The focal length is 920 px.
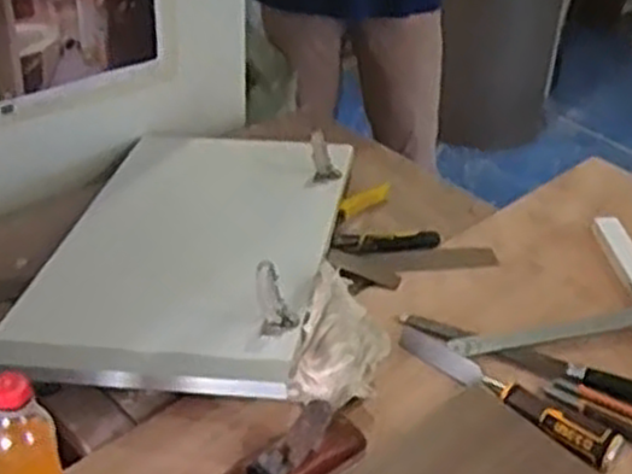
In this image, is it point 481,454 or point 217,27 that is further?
point 217,27

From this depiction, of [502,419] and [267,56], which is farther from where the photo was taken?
[267,56]

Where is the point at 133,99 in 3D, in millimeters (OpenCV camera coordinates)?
(-271, -205, 1388)

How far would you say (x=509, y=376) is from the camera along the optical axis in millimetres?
1003

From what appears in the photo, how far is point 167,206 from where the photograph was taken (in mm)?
1219

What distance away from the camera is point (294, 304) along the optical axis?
1.006 meters

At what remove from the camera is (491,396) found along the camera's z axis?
0.966m

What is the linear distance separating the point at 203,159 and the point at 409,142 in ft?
2.182

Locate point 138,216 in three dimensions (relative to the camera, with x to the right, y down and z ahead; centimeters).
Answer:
(-23.0, -2.7, 121.0)

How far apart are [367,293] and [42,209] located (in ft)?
1.639

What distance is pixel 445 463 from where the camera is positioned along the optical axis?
90.2 centimetres

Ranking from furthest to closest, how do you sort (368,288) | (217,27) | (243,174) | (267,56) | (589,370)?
(267,56), (217,27), (243,174), (368,288), (589,370)

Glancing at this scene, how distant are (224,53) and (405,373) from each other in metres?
0.648

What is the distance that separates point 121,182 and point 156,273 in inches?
8.16

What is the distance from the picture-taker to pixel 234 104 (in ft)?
4.894

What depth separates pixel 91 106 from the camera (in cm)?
134.8

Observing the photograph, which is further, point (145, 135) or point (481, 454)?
point (145, 135)

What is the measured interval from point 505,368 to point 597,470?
16.1cm

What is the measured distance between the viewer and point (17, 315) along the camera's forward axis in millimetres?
1041

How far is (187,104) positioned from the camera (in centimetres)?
144.2

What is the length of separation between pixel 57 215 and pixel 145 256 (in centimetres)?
22.7

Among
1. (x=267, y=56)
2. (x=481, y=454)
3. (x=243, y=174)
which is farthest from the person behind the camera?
(x=267, y=56)

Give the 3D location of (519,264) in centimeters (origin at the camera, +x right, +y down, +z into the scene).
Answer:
(26.4, 3.6, 118.2)
